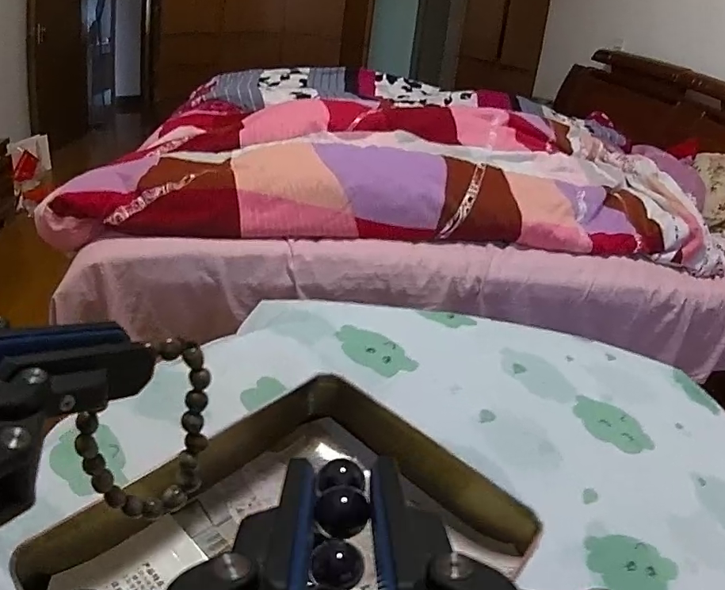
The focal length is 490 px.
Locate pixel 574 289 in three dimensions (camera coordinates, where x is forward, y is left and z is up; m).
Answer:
(0.936, -0.435, 0.019)

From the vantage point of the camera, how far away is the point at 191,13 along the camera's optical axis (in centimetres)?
261.2

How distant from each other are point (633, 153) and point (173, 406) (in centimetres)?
172.1

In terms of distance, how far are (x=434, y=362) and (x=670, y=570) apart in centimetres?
22.5

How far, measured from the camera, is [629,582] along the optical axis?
210mm

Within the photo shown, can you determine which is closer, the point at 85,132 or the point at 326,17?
the point at 326,17

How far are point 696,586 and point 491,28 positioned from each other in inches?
136.29

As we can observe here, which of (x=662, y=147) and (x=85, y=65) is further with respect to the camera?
(x=85, y=65)

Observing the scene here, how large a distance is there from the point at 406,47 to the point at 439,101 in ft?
6.724

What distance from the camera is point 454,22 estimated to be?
2.890 m

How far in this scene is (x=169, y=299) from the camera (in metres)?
0.786

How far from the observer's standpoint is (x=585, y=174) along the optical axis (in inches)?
47.08

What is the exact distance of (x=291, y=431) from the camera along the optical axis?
0.892 feet

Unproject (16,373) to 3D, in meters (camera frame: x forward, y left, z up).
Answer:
(0.103, 0.091, -0.018)

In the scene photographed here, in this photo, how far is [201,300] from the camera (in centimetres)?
79.7

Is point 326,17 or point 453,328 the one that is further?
point 326,17

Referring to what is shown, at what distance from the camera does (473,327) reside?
403mm

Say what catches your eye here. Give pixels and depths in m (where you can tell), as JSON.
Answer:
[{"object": "dark purple bead bracelet", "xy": [339, 555]}, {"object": "tin", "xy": [327, 396], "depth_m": 0.275}, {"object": "brown bracelet", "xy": [196, 412]}]
